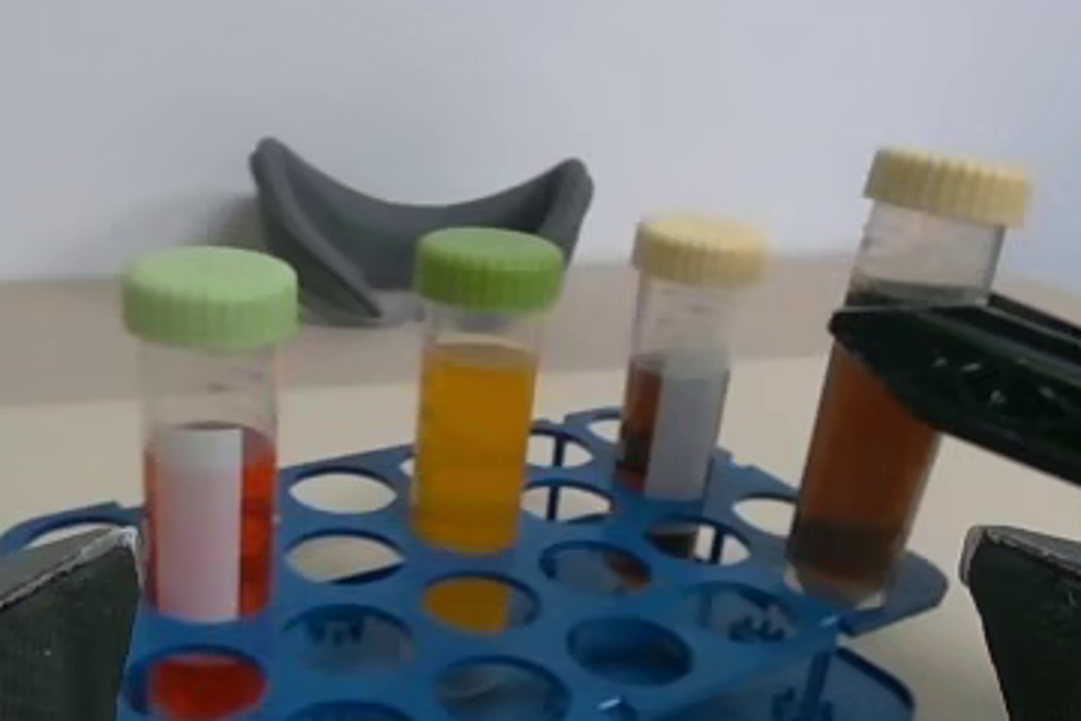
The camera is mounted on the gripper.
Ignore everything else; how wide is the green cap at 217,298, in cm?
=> Approx. 3.3 centimeters
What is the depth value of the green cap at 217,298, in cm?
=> Approx. 22.2 centimeters
